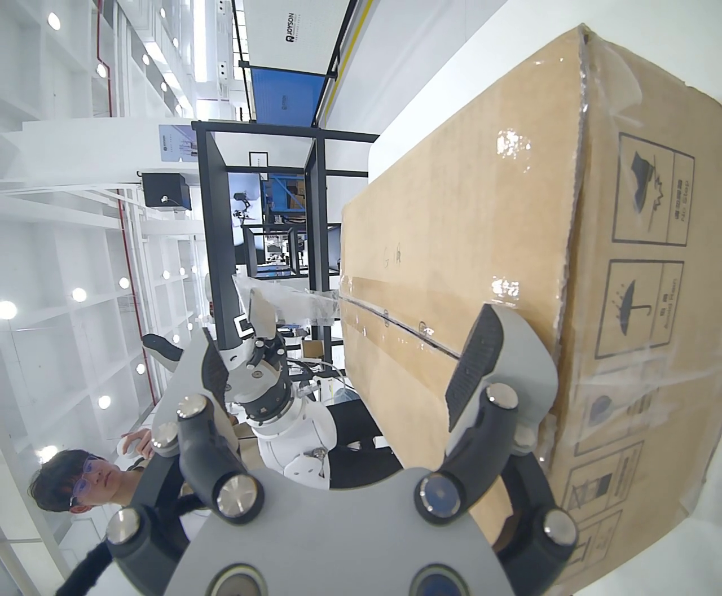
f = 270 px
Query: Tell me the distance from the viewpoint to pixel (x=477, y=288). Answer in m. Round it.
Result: 0.12 meters
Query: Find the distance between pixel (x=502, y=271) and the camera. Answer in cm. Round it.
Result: 10 centimeters
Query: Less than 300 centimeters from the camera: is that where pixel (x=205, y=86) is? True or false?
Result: False
